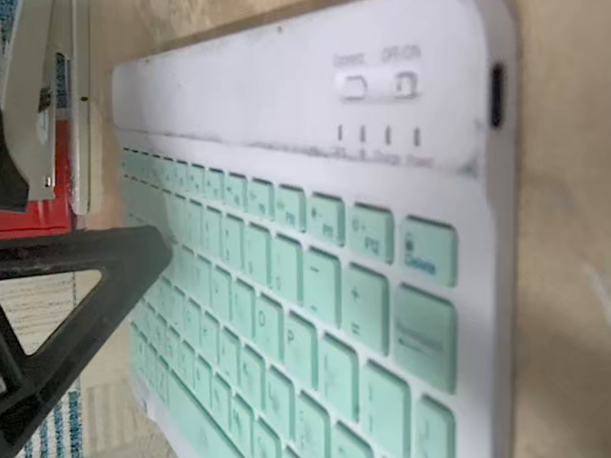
What depth would a depth sensor at the camera report for the point at (451, 356)? Use millimetres. Leave out the unit.
102
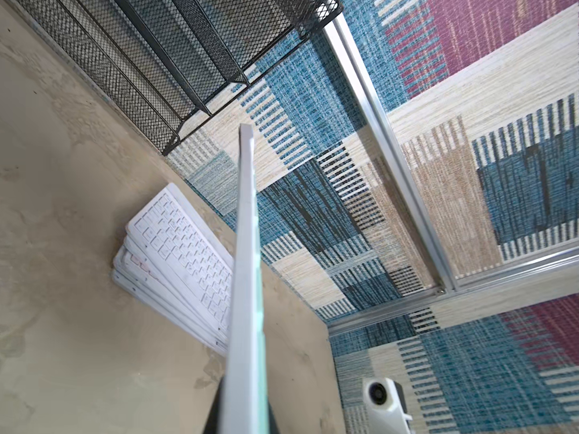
What depth would a depth sensor at the camera report for the point at (541, 407)? Use millimetres. Leave out the unit.
676
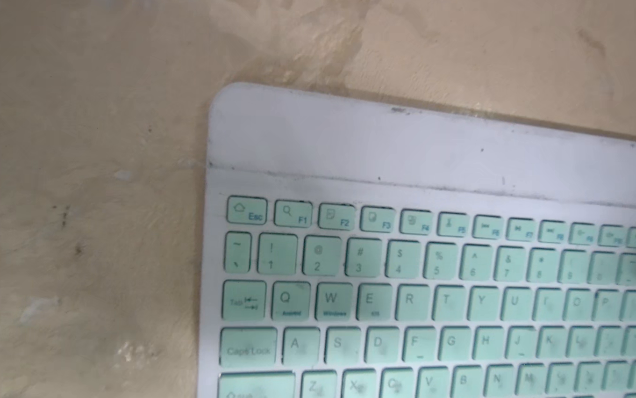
What depth would a depth sensor at the camera report for the point at (329, 84)? Use millimetres. Leave out the unit.
114
